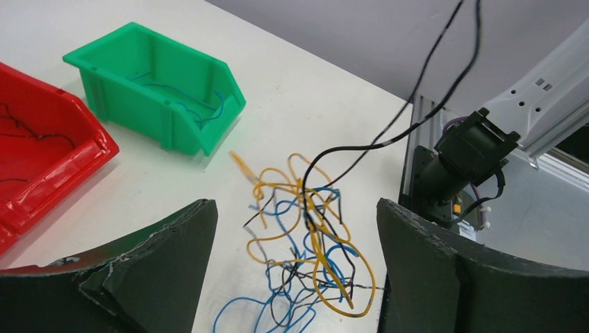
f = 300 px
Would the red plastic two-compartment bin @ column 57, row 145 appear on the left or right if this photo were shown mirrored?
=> Right
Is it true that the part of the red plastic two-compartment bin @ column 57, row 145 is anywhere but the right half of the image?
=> Yes
